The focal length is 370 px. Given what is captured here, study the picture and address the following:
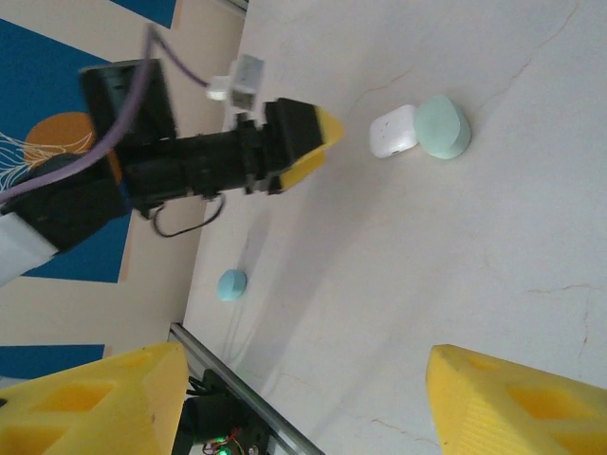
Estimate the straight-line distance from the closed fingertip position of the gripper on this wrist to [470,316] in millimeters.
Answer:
249

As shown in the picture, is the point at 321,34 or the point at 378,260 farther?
the point at 321,34

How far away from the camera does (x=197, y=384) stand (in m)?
0.622

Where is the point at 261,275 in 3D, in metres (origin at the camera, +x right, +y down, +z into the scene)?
(-0.060, 0.071, 0.558)

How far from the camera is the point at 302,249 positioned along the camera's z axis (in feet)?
1.608

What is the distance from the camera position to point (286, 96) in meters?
0.590

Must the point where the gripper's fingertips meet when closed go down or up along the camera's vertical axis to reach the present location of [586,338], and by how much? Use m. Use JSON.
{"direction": "down", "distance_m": 0.038}

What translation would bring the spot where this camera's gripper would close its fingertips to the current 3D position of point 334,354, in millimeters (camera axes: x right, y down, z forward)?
(35, 107, 319)

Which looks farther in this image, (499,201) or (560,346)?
(499,201)

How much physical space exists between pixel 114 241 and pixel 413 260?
60.1 cm

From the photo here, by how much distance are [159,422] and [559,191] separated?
29.2cm

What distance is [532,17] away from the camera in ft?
0.986

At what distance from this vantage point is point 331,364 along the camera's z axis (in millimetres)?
413

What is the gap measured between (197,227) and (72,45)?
398 millimetres

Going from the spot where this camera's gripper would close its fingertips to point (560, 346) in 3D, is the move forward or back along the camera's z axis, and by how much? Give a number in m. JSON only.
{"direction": "forward", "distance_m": 0.154}

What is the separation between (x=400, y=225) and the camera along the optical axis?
0.371 meters

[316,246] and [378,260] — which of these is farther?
[316,246]

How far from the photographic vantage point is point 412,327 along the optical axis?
0.341 m

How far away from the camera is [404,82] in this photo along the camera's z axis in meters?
0.399

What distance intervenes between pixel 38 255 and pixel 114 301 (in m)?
0.485

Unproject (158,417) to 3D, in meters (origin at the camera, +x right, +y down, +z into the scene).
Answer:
(-0.030, 0.040, 0.078)

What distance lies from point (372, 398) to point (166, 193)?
0.277m

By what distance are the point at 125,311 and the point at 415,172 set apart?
645 millimetres

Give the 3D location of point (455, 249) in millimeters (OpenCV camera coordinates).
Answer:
(133, 19, 320)

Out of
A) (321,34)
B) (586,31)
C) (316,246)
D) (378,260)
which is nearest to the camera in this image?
(586,31)

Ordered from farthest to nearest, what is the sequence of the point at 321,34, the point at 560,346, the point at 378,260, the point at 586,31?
1. the point at 321,34
2. the point at 378,260
3. the point at 586,31
4. the point at 560,346

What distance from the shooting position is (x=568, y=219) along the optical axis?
257 millimetres
